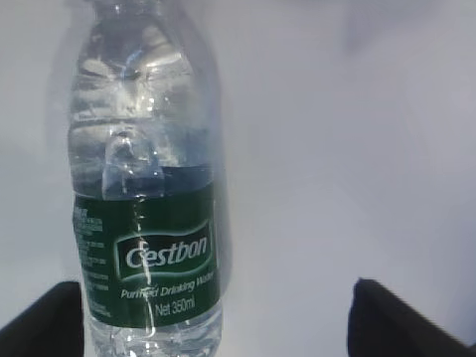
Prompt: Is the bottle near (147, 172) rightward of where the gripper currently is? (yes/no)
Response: No.

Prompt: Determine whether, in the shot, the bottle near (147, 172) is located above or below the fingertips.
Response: Above.

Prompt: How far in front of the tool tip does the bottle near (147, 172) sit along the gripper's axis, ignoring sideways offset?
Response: 3.1 in.

